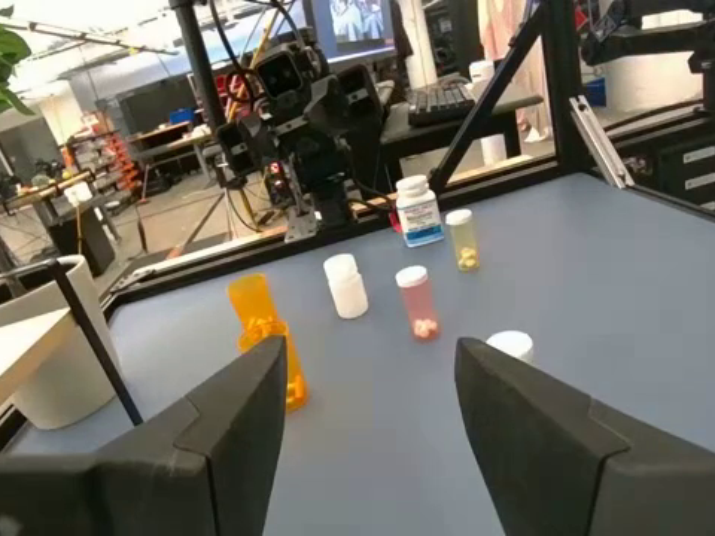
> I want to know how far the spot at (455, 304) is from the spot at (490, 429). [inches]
15.5 in
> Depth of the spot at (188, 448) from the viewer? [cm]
5.7 cm
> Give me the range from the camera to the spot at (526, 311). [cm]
43.1 cm
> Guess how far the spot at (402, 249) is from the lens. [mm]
638 mm
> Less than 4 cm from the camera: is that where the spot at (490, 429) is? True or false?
false
